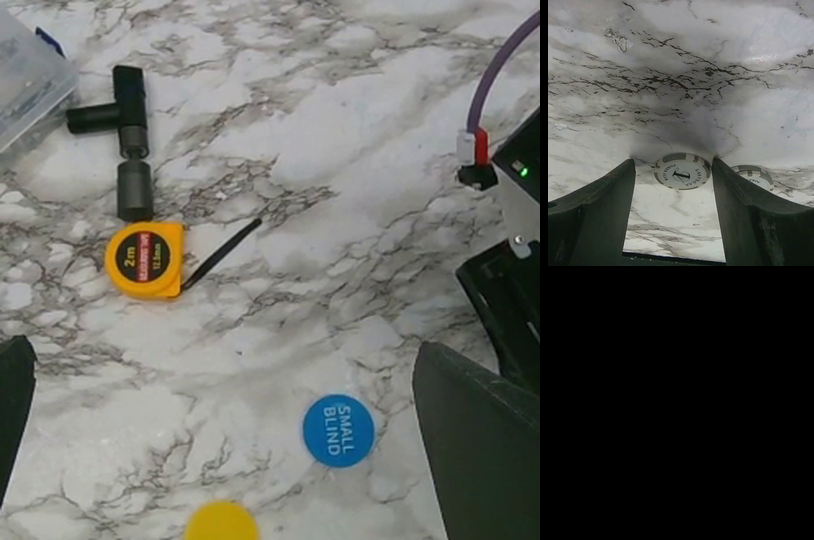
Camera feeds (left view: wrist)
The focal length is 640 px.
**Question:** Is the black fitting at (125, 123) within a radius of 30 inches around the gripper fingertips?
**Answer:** Yes.

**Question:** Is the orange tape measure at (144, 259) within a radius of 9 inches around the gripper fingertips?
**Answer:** No.

